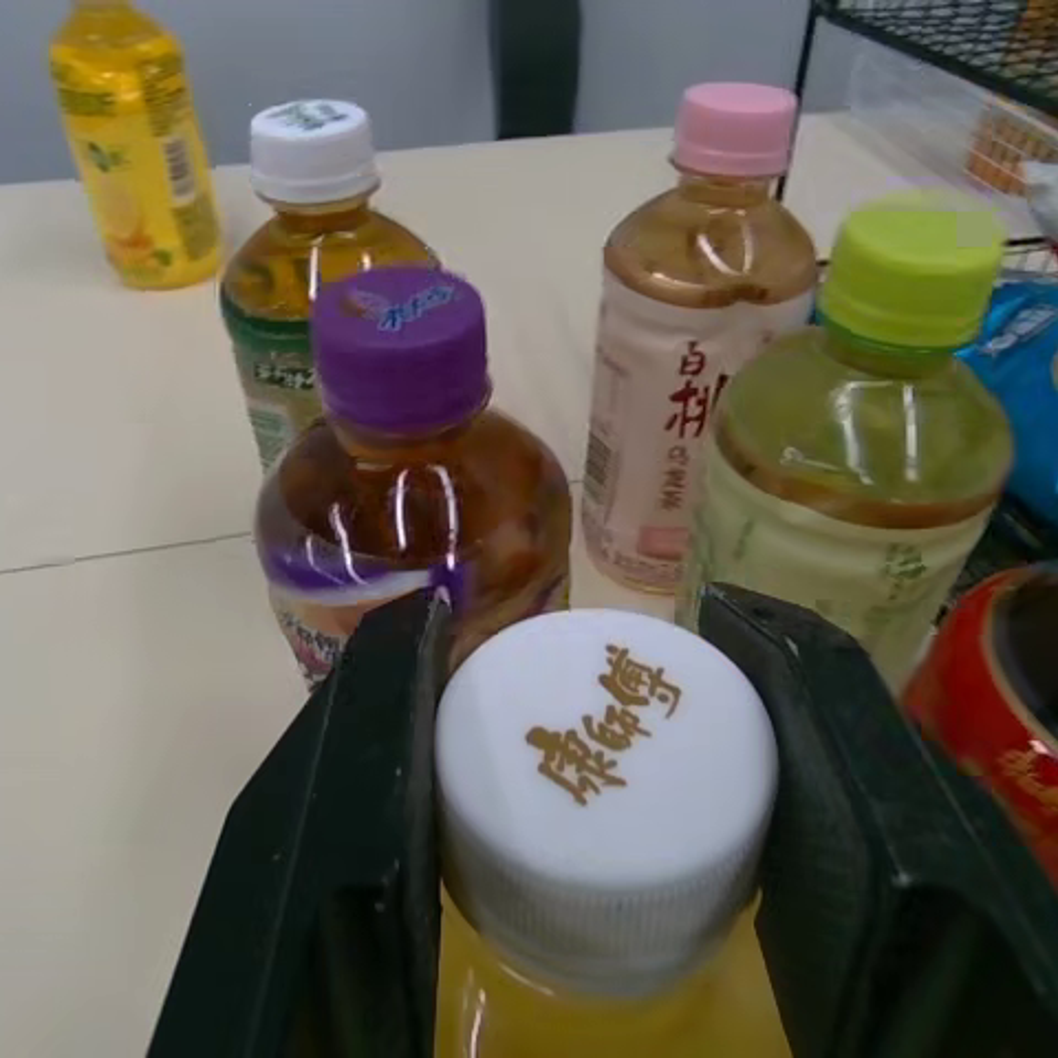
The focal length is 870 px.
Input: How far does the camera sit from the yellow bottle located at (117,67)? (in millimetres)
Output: I'd estimate 395 mm.
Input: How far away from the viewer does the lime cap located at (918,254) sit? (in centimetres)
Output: It's 15.3 cm away.
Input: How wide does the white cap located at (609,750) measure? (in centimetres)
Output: About 2.8 cm, judging by the image.
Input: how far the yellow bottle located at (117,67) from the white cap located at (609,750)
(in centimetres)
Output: Straight line: 43.7 cm.
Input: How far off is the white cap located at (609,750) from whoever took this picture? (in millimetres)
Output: Depth: 76 mm.
